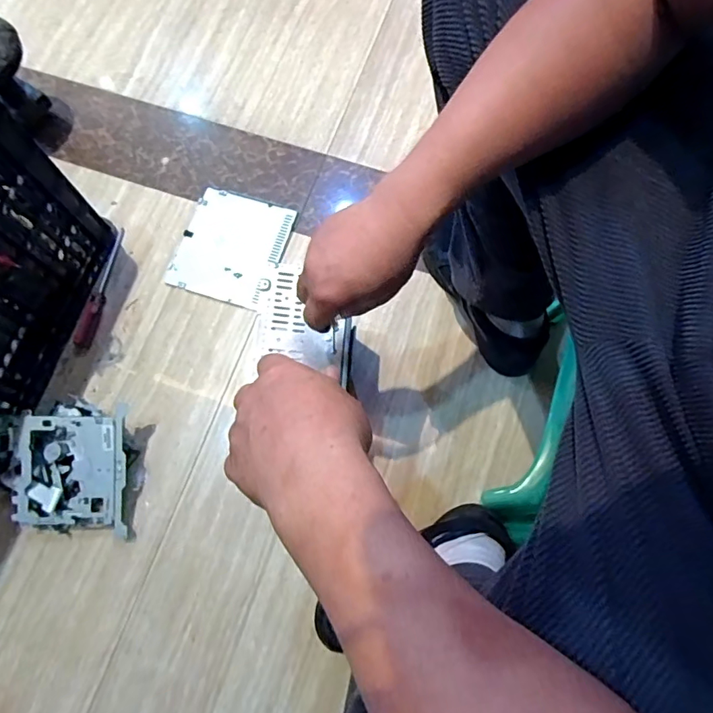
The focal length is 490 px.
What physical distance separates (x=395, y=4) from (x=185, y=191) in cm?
53.6

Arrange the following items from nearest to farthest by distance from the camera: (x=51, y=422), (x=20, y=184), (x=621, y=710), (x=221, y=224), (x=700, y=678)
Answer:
1. (x=621, y=710)
2. (x=700, y=678)
3. (x=20, y=184)
4. (x=51, y=422)
5. (x=221, y=224)

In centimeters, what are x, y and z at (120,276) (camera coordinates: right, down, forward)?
(-37.0, -12.5, 76.8)

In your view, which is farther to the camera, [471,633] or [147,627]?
[147,627]

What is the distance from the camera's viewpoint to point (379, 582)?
205mm

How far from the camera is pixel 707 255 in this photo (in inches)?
12.47

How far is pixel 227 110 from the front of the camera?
2.780 ft

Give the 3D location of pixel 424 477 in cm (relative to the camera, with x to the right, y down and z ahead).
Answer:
(9.4, 16.7, 67.7)

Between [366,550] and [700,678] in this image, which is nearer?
[366,550]

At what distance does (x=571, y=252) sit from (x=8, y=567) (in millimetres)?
784

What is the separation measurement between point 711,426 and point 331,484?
0.231m

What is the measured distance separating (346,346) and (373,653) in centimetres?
35.7

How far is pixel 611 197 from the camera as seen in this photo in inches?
14.32

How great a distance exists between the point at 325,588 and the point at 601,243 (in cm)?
30.9

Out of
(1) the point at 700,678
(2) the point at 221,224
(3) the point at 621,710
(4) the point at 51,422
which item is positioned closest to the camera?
(3) the point at 621,710

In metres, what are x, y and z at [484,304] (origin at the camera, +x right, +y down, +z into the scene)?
(0.162, -0.065, 0.618)

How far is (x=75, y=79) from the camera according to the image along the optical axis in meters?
0.877

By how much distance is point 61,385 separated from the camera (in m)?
0.723

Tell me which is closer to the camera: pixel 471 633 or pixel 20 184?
pixel 471 633

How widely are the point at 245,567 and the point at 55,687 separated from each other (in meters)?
0.278

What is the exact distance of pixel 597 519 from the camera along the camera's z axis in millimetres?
304

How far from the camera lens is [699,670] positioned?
0.816ft

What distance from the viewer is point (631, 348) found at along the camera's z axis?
1.106ft
